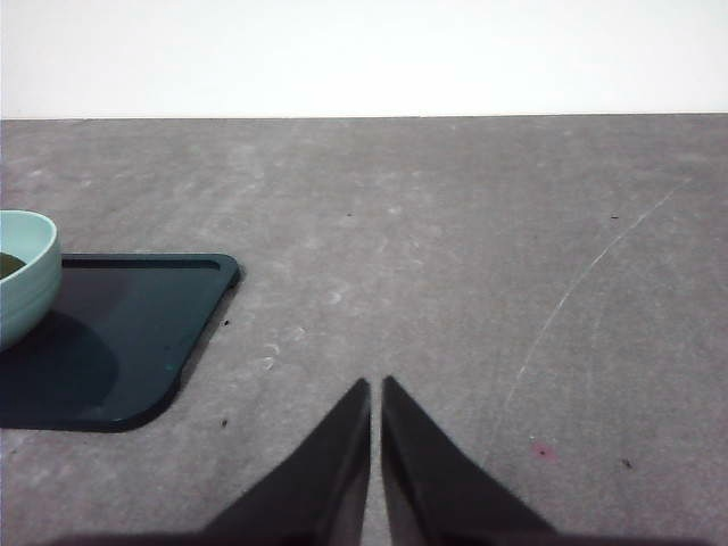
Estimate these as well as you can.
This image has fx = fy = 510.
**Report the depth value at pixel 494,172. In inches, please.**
about 20.2 inches

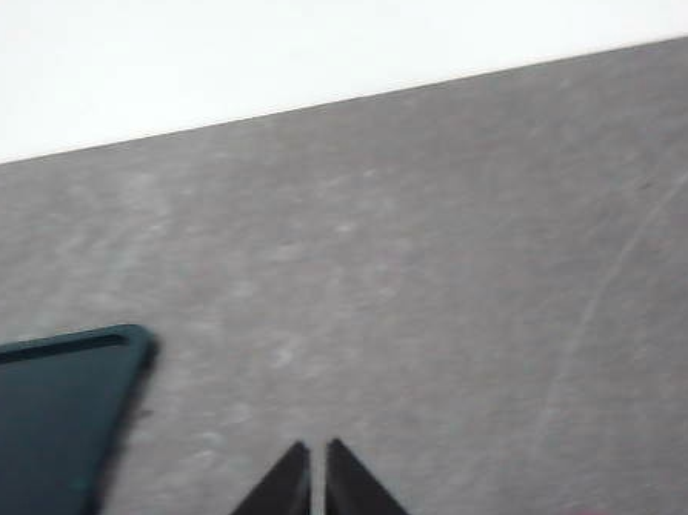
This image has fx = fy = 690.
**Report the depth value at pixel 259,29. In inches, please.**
about 25.9 inches

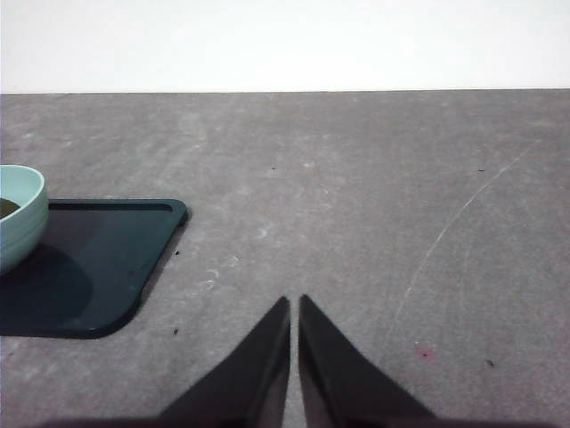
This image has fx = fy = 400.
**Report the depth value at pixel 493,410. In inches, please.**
about 8.3 inches

